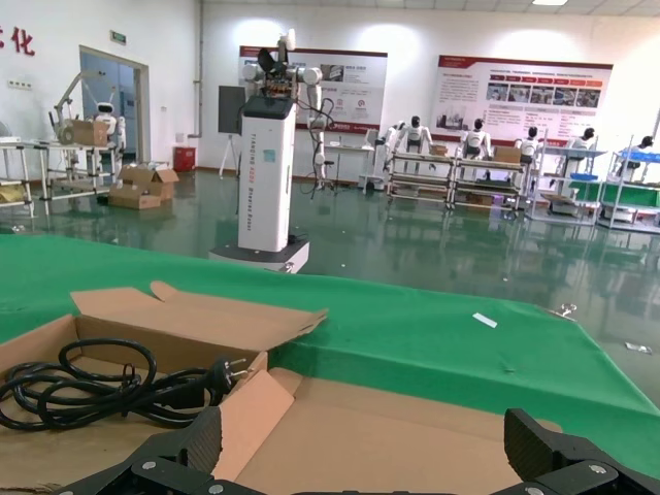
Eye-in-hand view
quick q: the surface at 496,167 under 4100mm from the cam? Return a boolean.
false
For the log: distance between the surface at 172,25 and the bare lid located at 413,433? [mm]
7364
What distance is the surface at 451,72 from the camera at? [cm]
609.5
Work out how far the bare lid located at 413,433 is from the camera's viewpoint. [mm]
395
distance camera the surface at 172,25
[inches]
245.4
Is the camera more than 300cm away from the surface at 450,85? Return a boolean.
true
